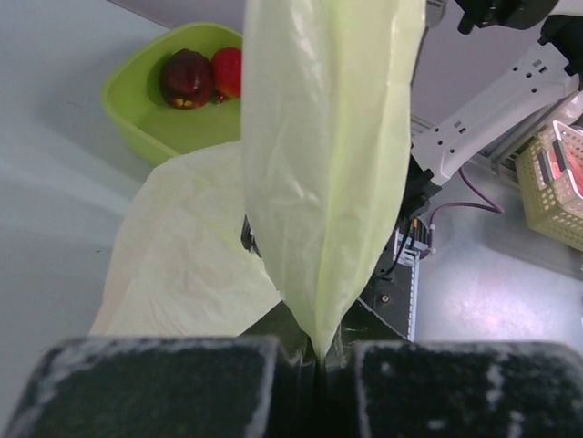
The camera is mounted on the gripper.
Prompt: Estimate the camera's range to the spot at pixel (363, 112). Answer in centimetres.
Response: around 8.3 centimetres

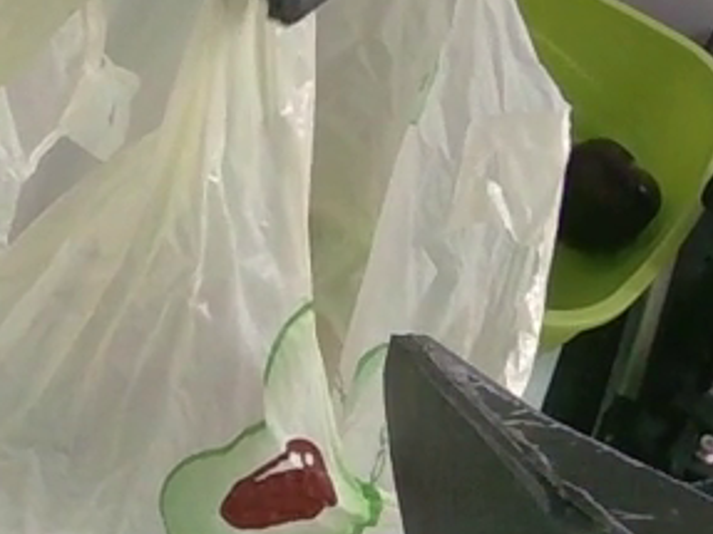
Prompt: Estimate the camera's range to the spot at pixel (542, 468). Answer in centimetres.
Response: around 10.0 centimetres

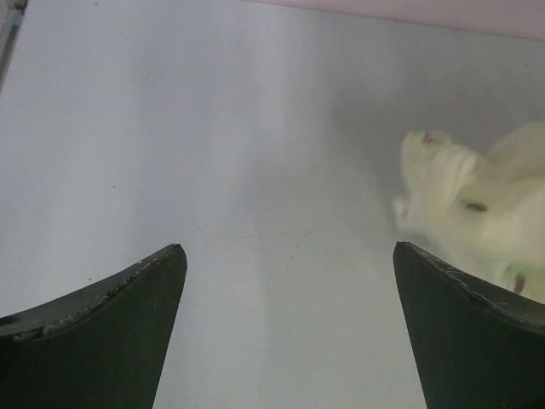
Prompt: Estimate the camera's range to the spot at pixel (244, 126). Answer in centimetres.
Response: around 49.5 centimetres

